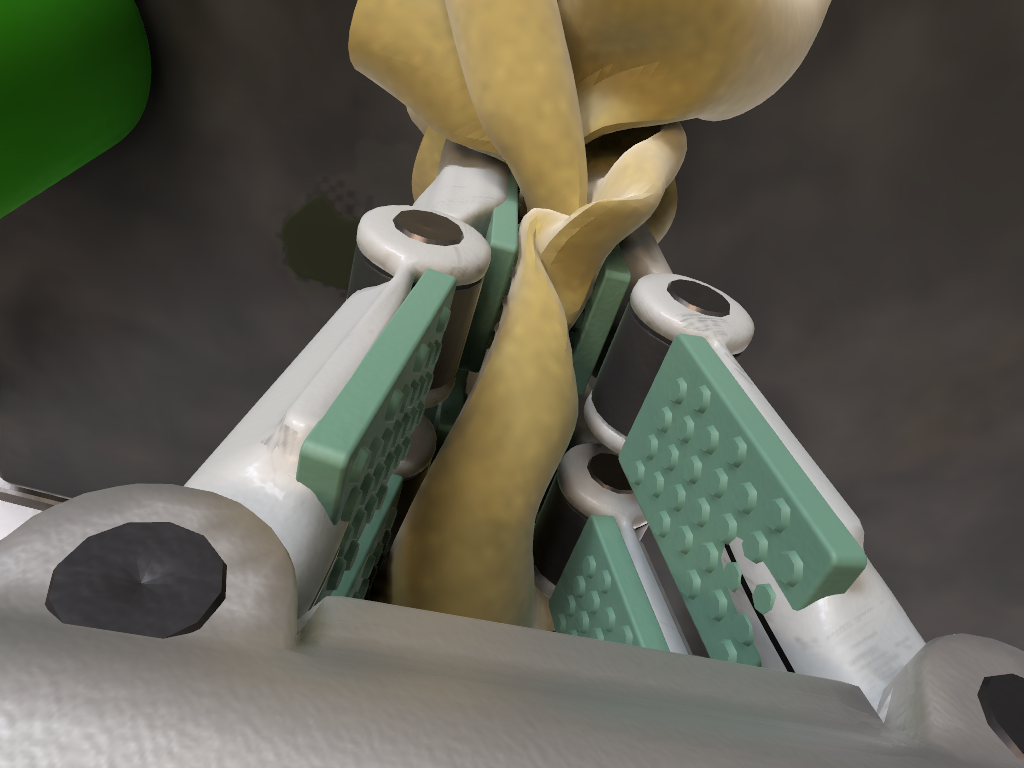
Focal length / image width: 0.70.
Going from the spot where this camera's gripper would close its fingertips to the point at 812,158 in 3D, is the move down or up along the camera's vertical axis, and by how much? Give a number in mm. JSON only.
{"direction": "up", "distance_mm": 53}

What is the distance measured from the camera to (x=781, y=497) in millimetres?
64

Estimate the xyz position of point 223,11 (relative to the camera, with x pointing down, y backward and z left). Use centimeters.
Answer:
(-10.6, -20.6, 8.2)

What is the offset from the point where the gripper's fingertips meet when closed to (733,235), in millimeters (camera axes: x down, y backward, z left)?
(-34, -98, -70)

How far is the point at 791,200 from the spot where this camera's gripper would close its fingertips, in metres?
0.130

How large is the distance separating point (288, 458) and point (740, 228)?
7.89 inches

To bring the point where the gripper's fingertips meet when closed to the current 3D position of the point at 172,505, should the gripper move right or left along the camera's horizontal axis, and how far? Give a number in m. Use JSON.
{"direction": "left", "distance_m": 0.019}

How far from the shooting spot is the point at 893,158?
0.206 metres

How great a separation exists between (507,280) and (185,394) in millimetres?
251

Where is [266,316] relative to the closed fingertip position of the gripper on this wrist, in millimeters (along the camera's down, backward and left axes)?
(-13, -143, 91)

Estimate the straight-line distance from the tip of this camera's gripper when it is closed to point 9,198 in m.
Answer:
0.135

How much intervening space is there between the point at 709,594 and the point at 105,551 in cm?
5.4

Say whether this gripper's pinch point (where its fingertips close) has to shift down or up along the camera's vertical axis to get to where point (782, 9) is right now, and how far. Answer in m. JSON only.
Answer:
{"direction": "up", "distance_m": 0.038}

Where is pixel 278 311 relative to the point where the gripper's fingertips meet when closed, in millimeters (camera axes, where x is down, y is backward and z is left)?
(-15, -141, 86)

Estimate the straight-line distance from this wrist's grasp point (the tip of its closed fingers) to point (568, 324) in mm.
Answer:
36

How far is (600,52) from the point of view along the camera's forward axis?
0.099 meters

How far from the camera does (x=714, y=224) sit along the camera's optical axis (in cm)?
22.5

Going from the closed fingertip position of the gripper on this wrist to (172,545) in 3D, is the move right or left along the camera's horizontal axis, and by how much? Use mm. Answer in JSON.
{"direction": "left", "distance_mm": 18}

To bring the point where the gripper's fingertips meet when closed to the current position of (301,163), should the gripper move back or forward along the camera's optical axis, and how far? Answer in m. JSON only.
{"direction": "forward", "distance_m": 0.103}

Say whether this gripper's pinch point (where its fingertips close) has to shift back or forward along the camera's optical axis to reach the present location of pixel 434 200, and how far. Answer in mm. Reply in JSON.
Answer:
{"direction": "back", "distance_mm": 30}
